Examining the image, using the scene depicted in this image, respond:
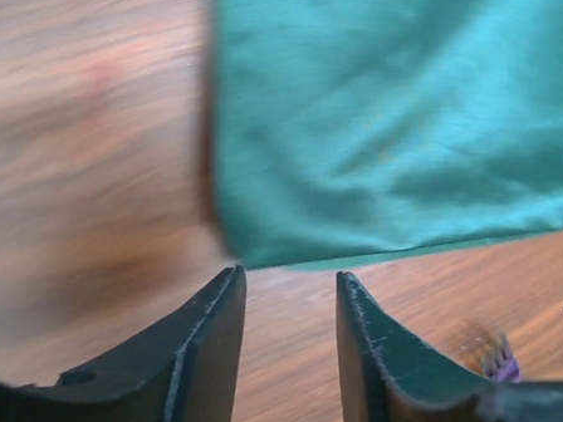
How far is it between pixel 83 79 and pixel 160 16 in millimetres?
35

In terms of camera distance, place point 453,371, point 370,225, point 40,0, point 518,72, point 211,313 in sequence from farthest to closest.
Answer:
point 518,72, point 370,225, point 40,0, point 211,313, point 453,371

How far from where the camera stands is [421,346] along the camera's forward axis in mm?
88

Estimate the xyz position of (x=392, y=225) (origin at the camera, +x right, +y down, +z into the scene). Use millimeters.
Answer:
(52, 7, 224)

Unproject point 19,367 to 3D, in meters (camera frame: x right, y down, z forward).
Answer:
(-0.094, 0.056, 0.183)

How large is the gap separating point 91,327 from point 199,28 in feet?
0.39

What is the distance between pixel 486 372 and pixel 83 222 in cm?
22.6

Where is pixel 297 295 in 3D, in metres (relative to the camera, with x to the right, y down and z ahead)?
(0.007, 0.038, 0.219)

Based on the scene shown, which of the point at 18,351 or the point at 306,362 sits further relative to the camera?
the point at 306,362

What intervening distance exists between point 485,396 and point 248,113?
173mm

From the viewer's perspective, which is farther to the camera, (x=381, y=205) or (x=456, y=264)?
(x=456, y=264)

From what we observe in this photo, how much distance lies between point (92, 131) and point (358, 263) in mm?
125

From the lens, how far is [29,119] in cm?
17.0

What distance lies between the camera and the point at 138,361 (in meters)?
0.08

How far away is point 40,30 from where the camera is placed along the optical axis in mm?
166

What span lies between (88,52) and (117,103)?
0.02m

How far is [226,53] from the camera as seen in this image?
7.42 inches

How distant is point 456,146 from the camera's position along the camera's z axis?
0.767ft

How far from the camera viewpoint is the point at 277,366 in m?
0.22

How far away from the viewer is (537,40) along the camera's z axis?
24.3cm

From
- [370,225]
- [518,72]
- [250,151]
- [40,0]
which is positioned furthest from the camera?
[518,72]

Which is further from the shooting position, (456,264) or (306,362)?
(456,264)

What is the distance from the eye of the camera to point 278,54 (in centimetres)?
19.5
